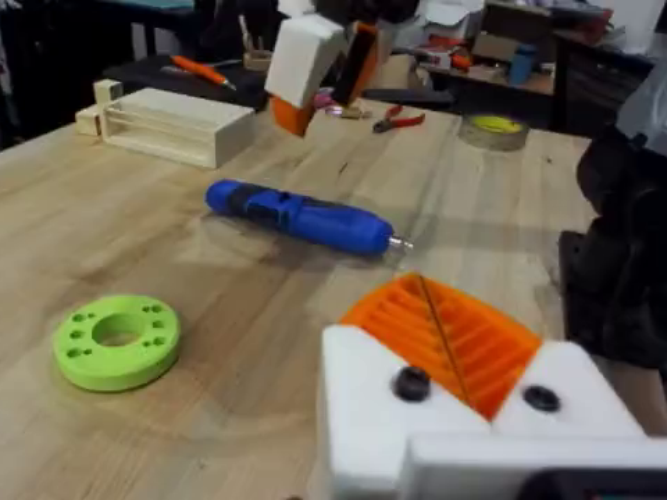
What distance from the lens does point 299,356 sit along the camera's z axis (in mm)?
390

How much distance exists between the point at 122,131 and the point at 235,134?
16.5cm

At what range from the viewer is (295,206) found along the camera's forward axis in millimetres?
513

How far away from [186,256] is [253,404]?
0.639ft

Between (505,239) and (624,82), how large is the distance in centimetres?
98.2

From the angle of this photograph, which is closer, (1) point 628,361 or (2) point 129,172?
(1) point 628,361

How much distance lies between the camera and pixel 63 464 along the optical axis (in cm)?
29.2

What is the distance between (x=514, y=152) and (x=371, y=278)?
449 mm

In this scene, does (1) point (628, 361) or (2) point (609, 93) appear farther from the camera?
(2) point (609, 93)

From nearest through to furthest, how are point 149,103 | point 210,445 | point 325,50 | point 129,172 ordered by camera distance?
point 210,445 → point 325,50 → point 129,172 → point 149,103

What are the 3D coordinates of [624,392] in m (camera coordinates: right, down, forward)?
(0.219, 0.107, 0.396)

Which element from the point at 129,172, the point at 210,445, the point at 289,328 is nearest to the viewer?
the point at 210,445

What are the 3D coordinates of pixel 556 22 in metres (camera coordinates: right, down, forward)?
(0.929, -0.950, 2.195)

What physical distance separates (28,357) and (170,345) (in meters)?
0.108

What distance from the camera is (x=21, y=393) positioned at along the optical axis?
33.0 cm

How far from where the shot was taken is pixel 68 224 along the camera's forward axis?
51.4 cm

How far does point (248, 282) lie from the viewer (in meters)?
0.461

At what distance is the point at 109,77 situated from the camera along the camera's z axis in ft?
2.546

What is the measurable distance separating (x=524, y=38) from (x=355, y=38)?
2.153 meters

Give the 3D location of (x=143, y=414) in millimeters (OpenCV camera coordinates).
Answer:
(-126, 110, 328)

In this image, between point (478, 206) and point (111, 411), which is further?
point (478, 206)

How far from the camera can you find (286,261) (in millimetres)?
496

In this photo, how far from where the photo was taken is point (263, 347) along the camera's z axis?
0.394 metres
